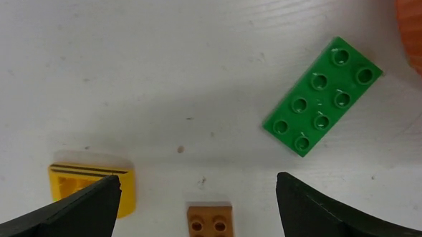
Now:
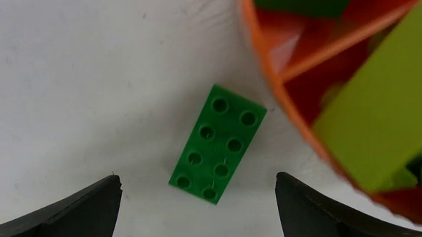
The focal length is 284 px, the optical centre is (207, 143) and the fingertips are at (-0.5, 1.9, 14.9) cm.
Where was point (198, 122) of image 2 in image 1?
[313, 70]
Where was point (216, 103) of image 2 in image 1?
[338, 53]
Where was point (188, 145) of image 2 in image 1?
[296, 90]
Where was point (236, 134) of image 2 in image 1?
[347, 89]
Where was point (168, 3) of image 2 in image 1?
out of view
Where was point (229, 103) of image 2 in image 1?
[350, 56]
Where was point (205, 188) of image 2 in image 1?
[300, 137]
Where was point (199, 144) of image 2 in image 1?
[308, 92]
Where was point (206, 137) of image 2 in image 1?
[318, 85]
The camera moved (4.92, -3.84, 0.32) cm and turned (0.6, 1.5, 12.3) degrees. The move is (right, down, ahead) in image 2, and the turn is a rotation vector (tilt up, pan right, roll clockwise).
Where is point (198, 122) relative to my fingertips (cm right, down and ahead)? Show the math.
In image 1: (313, 70)
Lens distortion: small
Without the rotation = (313, 70) rotated by (-0.6, -1.5, -12.3) degrees = (287, 54)
Shift in x = 287 - 198 = 89 px
Pixels from centre = 287 - 207 = 80 px
Depth = (focal length · move right - pixels from centre · move ahead) / shift = (284 · 4.92 - 80 · 0.32) / 89 = (1397.28 - 25.6) / 89 = 1371.68 / 89 = 15.4 cm
Right of the camera = (x - centre x) · depth / focal length = (198 - 207) · 15.4 / 284 = -0.5 cm
Down from the camera = (y - centre y) · depth / focal length = (122 - 143) · 15.4 / 284 = -1.1 cm
Offset = (right, down, depth) - fingertips = (-0.5, -1.1, 15.4) - (-0.5, 1.9, 14.9) = (0.0, -3.0, 0.5) cm
Between the fingers? no
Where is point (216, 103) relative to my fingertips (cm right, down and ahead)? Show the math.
In image 1: (338, 53)
Lens distortion: small
Without the rotation = (338, 53) rotated by (-0.6, -1.5, -12.3) degrees = (307, 33)
Shift in x = 307 - 216 = 91 px
Pixels from centre = 307 - 207 = 100 px
Depth = (focal length · move right - pixels from centre · move ahead) / shift = (284 · 4.92 - 100 · 0.32) / 91 = (1397.28 - 32) / 91 = 1365.28 / 91 = 15.0 cm
Right of the camera = (x - centre x) · depth / focal length = (216 - 207) · 15.0 / 284 = 0.5 cm
Down from the camera = (y - centre y) · depth / focal length = (103 - 143) · 15.0 / 284 = -2.1 cm
Offset = (right, down, depth) - fingertips = (0.5, -2.1, 15.0) - (-0.5, 1.9, 14.9) = (1.0, -4.0, 0.1) cm
Between the fingers? no
